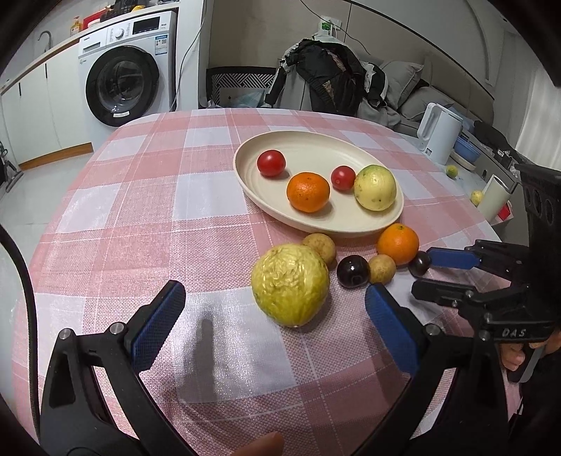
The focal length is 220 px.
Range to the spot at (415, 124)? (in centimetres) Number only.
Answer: 112.1
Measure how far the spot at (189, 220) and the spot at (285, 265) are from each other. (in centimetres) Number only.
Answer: 11.3
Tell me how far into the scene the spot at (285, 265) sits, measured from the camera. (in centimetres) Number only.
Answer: 11.2
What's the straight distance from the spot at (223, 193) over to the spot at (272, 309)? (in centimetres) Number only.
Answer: 14.2
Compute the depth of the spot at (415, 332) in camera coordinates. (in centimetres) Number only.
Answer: 6.2
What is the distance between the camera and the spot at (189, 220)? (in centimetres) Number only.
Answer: 18.5
